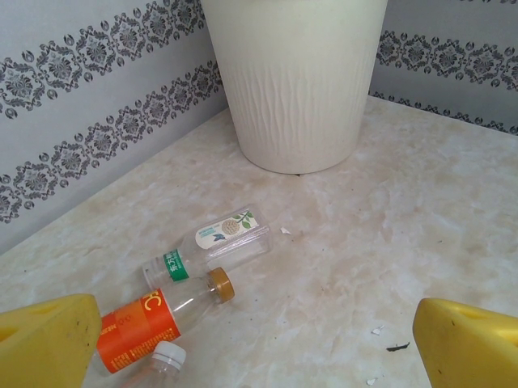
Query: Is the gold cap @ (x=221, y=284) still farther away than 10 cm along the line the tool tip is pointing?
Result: Yes
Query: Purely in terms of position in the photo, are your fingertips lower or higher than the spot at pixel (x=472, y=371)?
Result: Higher
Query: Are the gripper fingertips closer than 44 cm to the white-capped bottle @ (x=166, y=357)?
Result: Yes
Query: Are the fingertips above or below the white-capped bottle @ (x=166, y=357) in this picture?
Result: Above
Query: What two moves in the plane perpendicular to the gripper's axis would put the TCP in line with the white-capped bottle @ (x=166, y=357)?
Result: 8.7 cm left, 20.4 cm down
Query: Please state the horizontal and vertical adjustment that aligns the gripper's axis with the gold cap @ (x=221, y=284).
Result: 3.9 cm left, 17.7 cm down
